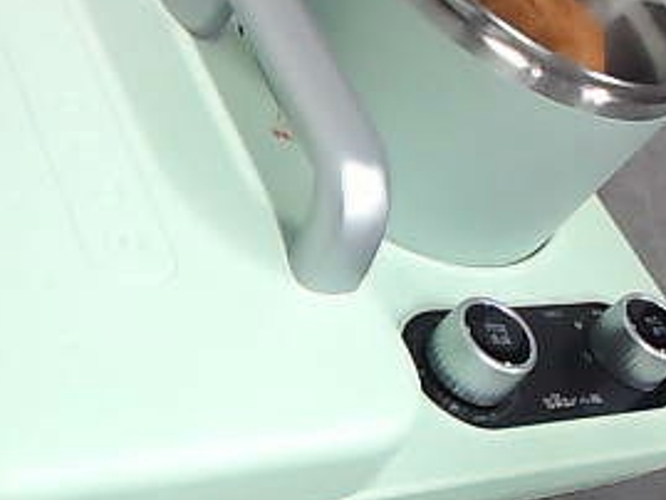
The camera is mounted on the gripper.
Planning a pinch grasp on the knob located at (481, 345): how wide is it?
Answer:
4 centimetres
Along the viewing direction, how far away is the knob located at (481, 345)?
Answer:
37 centimetres
